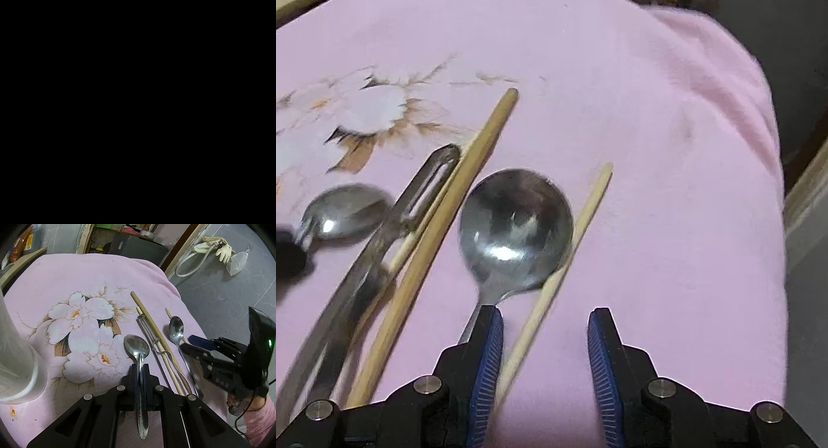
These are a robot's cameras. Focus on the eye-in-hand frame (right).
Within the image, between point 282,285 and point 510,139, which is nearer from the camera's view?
point 282,285

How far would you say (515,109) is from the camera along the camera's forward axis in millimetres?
208

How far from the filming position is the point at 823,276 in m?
0.715

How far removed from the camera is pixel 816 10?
0.673m

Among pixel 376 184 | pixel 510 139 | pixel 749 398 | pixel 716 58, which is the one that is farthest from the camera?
pixel 716 58

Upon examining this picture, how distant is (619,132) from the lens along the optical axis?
20.4 cm

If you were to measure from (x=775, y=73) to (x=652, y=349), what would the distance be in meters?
1.092

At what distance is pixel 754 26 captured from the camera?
0.789 meters

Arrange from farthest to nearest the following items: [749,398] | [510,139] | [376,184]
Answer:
[510,139], [376,184], [749,398]

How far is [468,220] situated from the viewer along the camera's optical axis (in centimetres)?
13.5

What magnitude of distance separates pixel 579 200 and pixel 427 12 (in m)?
0.254

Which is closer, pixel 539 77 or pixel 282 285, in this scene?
pixel 282 285

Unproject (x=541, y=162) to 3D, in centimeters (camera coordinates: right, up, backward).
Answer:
(-0.5, 3.1, -18.2)

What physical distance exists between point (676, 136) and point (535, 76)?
0.102 meters

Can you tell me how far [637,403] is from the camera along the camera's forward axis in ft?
0.247

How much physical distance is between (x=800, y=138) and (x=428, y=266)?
124.9 cm

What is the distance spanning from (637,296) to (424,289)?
0.271 feet

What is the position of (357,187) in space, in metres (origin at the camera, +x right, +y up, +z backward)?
(-0.091, 0.017, -0.154)

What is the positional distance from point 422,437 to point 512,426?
2.11 inches

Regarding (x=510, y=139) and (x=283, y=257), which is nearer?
(x=283, y=257)

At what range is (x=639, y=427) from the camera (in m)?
0.069

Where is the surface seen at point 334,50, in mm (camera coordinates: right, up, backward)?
(-179, 144, -236)

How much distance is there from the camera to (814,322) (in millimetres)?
692
